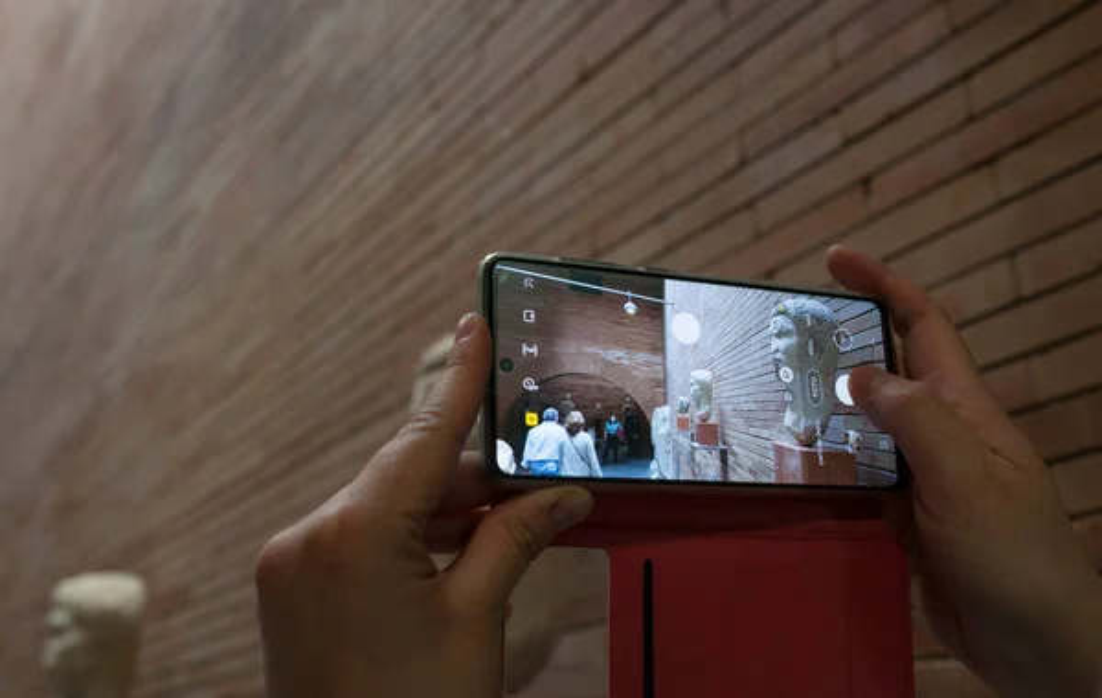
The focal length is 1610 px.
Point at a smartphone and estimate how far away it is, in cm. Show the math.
Position in the image: (678, 379)
Opposite edges: (494, 357), (891, 438)
Span in pixels = sqrt((891 - 494)^2 + (438 - 357)^2) = 405 px
Actual span ≈ 15.6 cm
Depth = focal length * actual span / span in pixels = 1610 * 15.6 / 405 = 62.0 cm
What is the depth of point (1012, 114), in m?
0.812
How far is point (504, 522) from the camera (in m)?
0.572
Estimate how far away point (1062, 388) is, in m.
0.768
